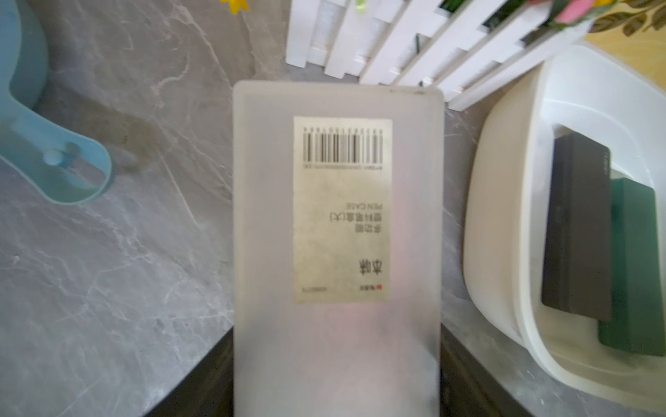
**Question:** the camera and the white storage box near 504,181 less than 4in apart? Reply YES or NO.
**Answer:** NO

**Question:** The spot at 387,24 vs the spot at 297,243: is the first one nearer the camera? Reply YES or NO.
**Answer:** NO

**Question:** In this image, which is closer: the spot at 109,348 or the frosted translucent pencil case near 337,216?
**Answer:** The frosted translucent pencil case near 337,216, by the look of it.

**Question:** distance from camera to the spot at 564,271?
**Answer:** I'd estimate 10.0in.

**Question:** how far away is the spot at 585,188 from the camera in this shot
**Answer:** About 10.7in from the camera.

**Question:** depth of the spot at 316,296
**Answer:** The spot at 316,296 sits about 2.9in away.

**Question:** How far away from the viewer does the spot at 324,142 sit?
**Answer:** It's 2.8in away.

